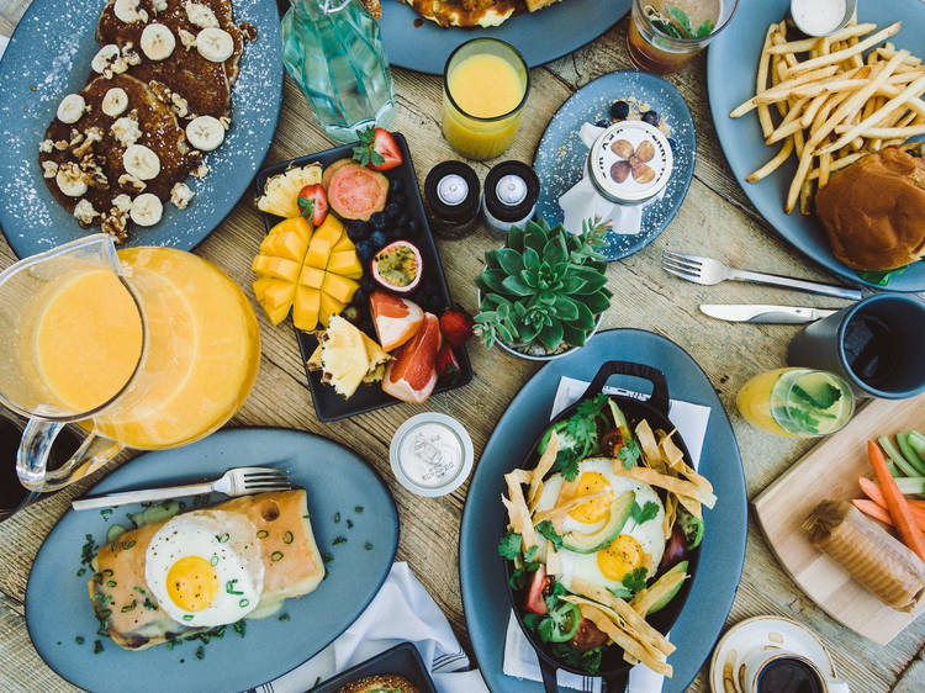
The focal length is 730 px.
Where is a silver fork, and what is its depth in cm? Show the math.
Pixel: (218, 485)
Edge pixels: (70, 504), (287, 477)
Size in the image = sqrt((287 - 70)^2 + (504 - 477)^2) = 219 px
Real size: about 19.1 cm
Distance = focal length * real size / size in the image = 730 * 19.1 / 219 = 63.7 cm
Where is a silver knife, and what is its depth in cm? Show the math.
Pixel: (764, 313)
Edge pixels: (701, 310), (831, 313)
Size in the image = sqrt((831 - 701)^2 + (313 - 310)^2) = 130 px
Real size: about 12.0 cm
Distance = focal length * real size / size in the image = 730 * 12.0 / 130 = 67.4 cm
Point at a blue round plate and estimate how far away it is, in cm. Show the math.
Pixel: (511, 453)
Edge pixels: (489, 684), (698, 366)
Size in the image = sqrt((698 - 489)^2 + (684 - 366)^2) = 381 px
Real size: about 33.7 cm
Distance = focal length * real size / size in the image = 730 * 33.7 / 381 = 64.6 cm
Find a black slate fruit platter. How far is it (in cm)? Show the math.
Pixel: (368, 246)
Edge pixels: (378, 408), (395, 135)
Size in the image = sqrt((395 - 378)^2 + (408 - 135)^2) = 274 px
Real size: about 24.4 cm
Distance = focal length * real size / size in the image = 730 * 24.4 / 274 = 65.0 cm
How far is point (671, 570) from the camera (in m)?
0.598
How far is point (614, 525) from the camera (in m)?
0.611
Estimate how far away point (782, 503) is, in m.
0.665
